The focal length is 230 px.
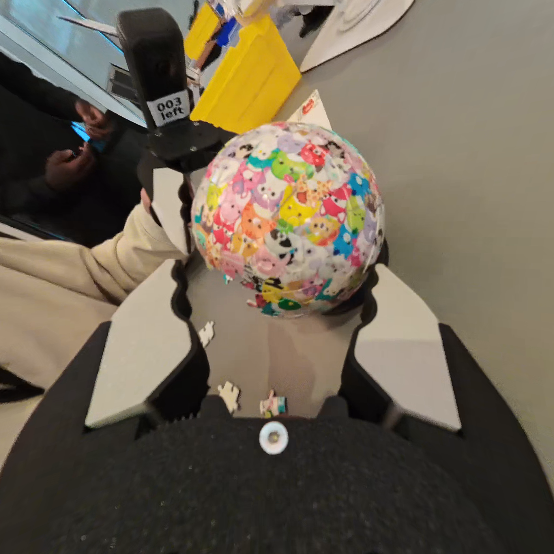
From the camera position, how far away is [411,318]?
0.085 m

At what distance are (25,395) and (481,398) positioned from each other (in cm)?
45.3

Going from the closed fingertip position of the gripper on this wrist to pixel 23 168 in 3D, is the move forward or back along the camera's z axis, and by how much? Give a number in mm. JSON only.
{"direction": "forward", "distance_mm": 578}

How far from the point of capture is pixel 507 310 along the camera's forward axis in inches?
4.83

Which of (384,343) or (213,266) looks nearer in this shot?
(384,343)

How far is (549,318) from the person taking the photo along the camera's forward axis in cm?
11.1

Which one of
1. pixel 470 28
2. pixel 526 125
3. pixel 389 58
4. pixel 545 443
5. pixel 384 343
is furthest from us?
pixel 389 58

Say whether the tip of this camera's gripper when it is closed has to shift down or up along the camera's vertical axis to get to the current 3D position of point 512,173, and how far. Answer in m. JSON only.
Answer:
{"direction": "up", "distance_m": 0.054}

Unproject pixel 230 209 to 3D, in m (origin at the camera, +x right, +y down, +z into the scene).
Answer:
(-0.023, -0.033, 0.114)

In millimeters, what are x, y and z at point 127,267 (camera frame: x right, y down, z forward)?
(-263, -17, 410)

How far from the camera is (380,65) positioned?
0.924 ft

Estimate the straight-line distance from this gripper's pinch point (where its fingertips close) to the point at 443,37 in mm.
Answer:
288

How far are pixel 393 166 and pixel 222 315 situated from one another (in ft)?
0.850

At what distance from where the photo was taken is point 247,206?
0.363 feet

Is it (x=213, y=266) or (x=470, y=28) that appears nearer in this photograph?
(x=213, y=266)

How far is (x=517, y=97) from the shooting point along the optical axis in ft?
0.521

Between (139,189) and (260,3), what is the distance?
3.119ft

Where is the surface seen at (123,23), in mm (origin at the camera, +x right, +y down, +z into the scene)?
(-107, -177, 162)

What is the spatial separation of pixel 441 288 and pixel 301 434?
0.142 m

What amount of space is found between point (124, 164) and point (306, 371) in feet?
4.313

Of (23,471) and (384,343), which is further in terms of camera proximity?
(384,343)

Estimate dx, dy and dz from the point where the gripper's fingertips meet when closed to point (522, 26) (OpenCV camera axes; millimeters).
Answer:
(186, -179, 32)

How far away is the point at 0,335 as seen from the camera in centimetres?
29.4

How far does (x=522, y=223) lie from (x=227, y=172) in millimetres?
166

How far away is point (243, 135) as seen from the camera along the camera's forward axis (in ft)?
0.422

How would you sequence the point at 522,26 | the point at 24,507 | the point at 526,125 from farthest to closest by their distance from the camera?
the point at 522,26, the point at 526,125, the point at 24,507

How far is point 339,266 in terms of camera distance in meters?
0.118
